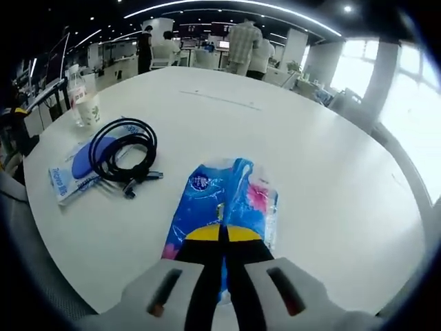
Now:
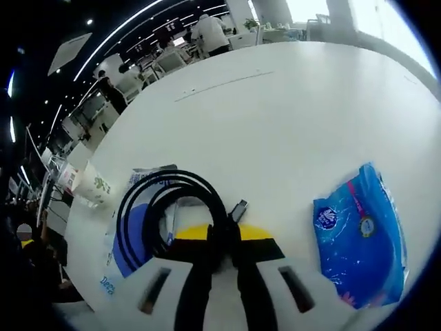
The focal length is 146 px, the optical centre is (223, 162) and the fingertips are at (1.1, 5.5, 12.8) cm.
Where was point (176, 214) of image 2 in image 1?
[128, 151]
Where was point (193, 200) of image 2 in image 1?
[144, 148]
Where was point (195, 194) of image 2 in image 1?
[147, 145]
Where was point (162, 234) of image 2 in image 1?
[115, 160]
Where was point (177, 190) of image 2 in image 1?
[138, 138]
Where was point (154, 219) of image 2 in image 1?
[113, 150]
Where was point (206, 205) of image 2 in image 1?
[146, 153]
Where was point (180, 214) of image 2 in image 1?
[130, 152]
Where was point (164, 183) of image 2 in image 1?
[133, 130]
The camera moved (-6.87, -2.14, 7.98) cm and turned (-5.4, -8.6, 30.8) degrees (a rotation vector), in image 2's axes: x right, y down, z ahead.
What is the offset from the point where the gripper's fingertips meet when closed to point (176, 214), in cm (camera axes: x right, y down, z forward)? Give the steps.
Match in image 1: (128, 151)
Lens distortion: too large to triangulate
Estimated depth ~ 15.2 cm
Right of the camera ~ -5.3 cm
Down from the camera ~ 5.9 cm
From the fingertips = (right, down, depth) - fingertips = (-5.3, 5.9, 15.2) - (1.1, 5.5, 12.8) = (-6.4, 0.4, 2.4) cm
Would closing now pinch that exact spot? no
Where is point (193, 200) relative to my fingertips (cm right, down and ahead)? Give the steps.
Match in image 1: (144, 148)
Lens distortion: too large to triangulate
Estimated depth ~ 15.8 cm
Right of the camera ~ -3.4 cm
Down from the camera ~ 4.2 cm
From the fingertips = (right, down, depth) - fingertips = (-3.4, 4.2, 15.8) - (1.1, 5.5, 12.8) = (-4.5, -1.3, 3.0) cm
Would closing now pinch that exact spot? no
